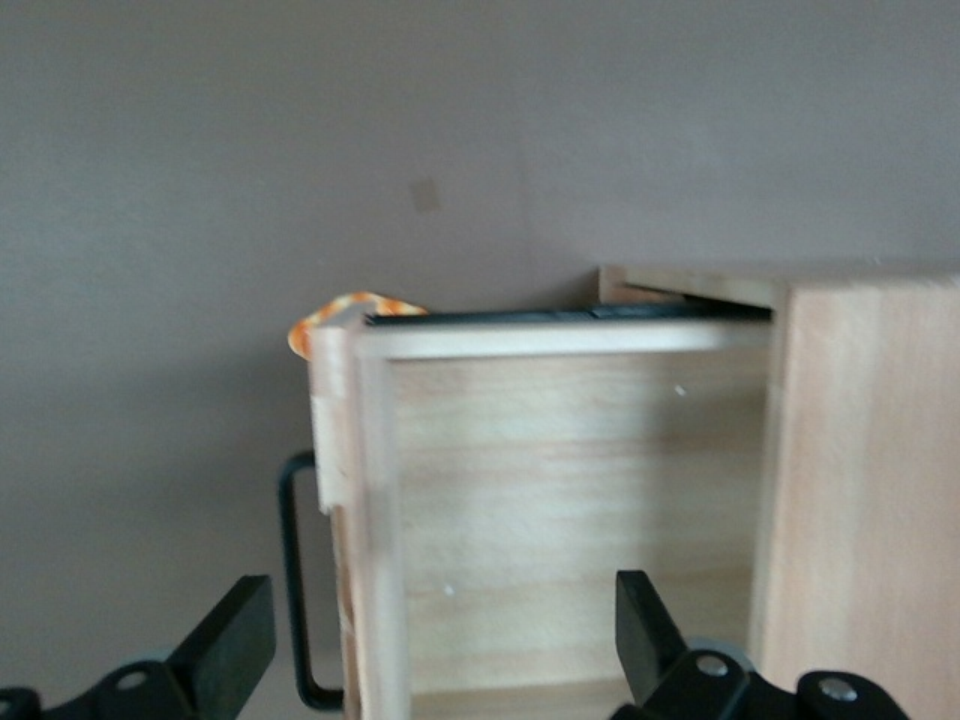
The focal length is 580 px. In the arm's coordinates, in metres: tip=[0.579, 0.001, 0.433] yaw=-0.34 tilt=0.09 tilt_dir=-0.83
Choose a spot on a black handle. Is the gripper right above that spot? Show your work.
Black handle: pixel (294, 578)
Where the gripper would land: (436, 379)
Error right in the picture ≈ -0.087 m
Error up in the picture ≈ -0.106 m
Picture right, in the arm's axes = (cos(yaw), sin(yaw)) = (cos(-0.34), sin(-0.34)) = (0.943, -0.333)
Picture up, in the arm's axes = (-sin(yaw), cos(yaw)) = (0.333, 0.943)
Move = error right × picture right + error up × picture up = -0.087 × (0.943, -0.333) + (-0.106) × (0.333, 0.943) = (-0.117, -0.071) m
New position = tip + move = (0.579, 0.001) + (-0.117, -0.071) = (0.462, -0.070) m
Distance to move = √((-0.117)² + (-0.071)²) = 0.137 m
Lined up (within 0.02 m)? 0.137 ≥ 0.02, so no
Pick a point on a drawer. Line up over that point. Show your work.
Drawer: pixel (555, 512)
Where the gripper would land: (436, 379)
Error right in the picture ≈ 0.080 m
Error up in the picture ≈ -0.098 m
Picture right, in the arm's axes = (cos(yaw), sin(yaw)) = (cos(-0.34), sin(-0.34)) = (0.943, -0.333)
Picture up, in the arm's axes = (-sin(yaw), cos(yaw)) = (0.333, 0.943)
Move = error right × picture right + error up × picture up = 0.080 × (0.943, -0.333) + (-0.098) × (0.333, 0.943) = (0.043, -0.119) m
New position = tip + move = (0.579, 0.001) + (0.043, -0.119) = (0.622, -0.118) m
Distance to move = √(0.043² + (-0.119)²) = 0.127 m
Lined up to begin with (within 0.02 m)? 0.127 ≥ 0.02, so no
